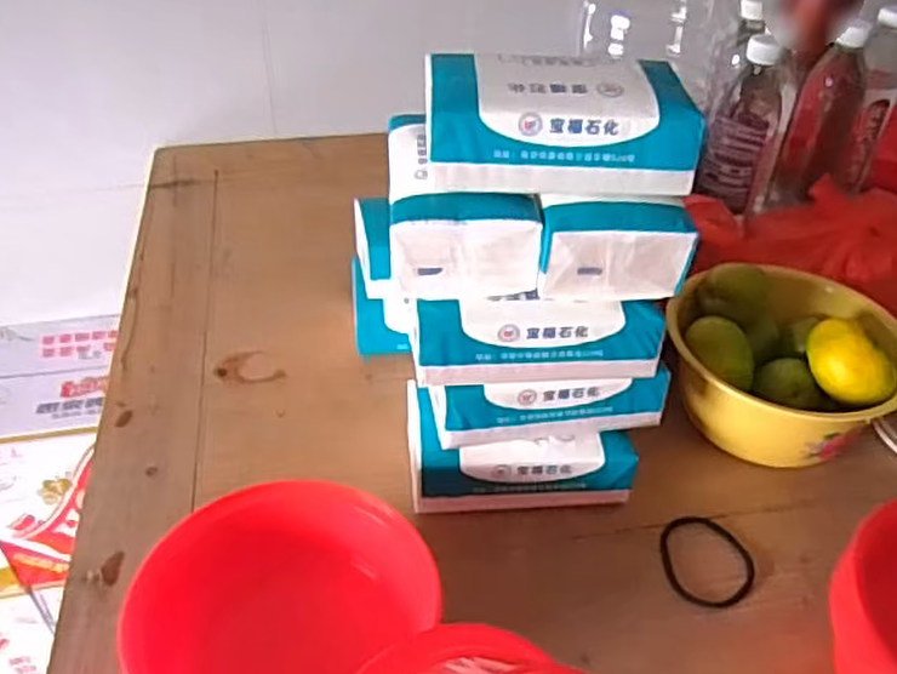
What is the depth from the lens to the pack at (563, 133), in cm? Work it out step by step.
Opposite edges: (427, 122), (703, 129)
Real size across the view ≈ 17.0 cm
Size in the image = √((703 - 427)² + (129 - 122)²) = 276 px
Focal length ≈ 830 px
Depth = focal length × real size / size in the image = 830 × 17.0 / 276 = 51.1 cm
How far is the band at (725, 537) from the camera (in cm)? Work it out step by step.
Opposite edges: (660, 562), (754, 562)
Real size across the view ≈ 6.6 cm
Size in the image = 754 - 660 = 94 px
Depth = focal length × real size / size in the image = 830 × 6.6 / 94 = 58.3 cm
